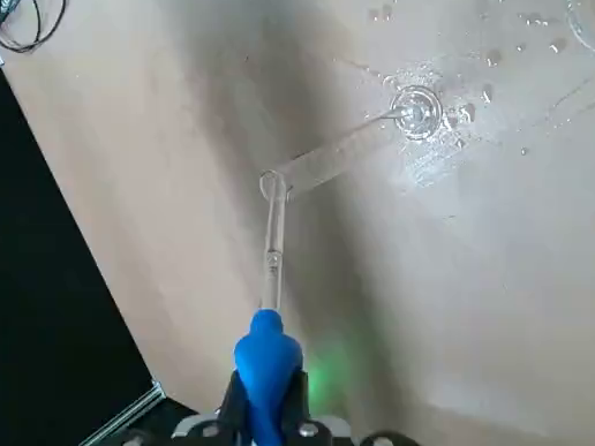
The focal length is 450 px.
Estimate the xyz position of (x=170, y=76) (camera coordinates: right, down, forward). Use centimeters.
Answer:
(-21.9, -25.2, 77.2)

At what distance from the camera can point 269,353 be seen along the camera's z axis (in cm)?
14.0

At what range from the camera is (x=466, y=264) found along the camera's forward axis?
0.543 metres

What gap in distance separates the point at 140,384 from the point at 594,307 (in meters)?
1.432

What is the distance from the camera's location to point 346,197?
625mm

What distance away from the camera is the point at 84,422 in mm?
1378

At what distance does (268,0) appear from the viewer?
576 millimetres

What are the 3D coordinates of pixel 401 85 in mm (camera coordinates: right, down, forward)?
(117, -154, 504)

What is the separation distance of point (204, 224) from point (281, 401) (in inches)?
31.08

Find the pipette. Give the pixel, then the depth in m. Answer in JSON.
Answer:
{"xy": [270, 339], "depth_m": 0.145}

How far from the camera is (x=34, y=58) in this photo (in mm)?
1096

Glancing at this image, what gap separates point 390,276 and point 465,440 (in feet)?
0.938

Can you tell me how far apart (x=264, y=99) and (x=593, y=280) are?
18.40 inches

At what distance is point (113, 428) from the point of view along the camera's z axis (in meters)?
1.414

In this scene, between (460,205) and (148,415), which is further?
(148,415)

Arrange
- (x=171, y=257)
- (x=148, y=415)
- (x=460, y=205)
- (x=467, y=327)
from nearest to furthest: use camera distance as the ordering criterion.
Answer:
(x=460, y=205) → (x=467, y=327) → (x=171, y=257) → (x=148, y=415)

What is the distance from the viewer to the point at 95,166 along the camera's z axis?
112.5 cm

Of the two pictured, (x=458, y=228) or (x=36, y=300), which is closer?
(x=458, y=228)
